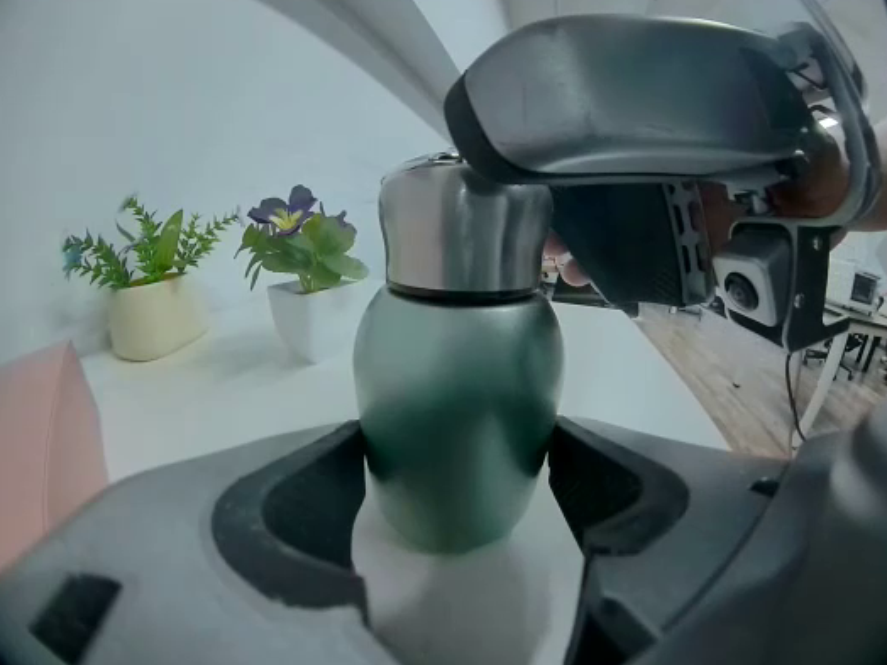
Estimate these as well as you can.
<question>The steel lid near (x=461, y=232) width? Round it.</question>
<answer>1 inch.</answer>
<question>Depth estimate for the green travel cup near (x=461, y=406), please. Round it.</question>
<answer>2 inches.</answer>
